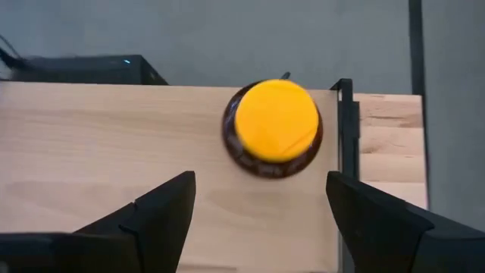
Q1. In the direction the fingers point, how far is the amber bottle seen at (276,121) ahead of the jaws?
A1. 3.7 centimeters

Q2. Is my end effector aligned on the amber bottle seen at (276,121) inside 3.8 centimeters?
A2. yep

